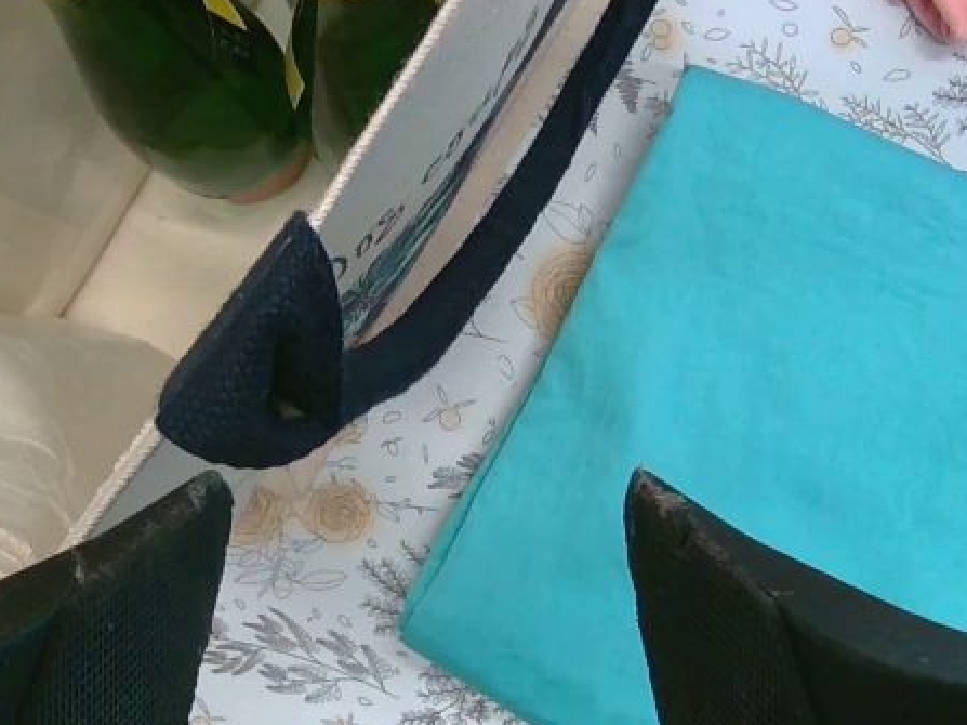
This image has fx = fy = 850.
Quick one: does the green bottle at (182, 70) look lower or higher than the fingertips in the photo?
Higher.
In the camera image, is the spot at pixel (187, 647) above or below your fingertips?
Below.
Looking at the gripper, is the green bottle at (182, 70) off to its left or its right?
Left.
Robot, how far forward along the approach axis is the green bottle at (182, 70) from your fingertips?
159 mm.
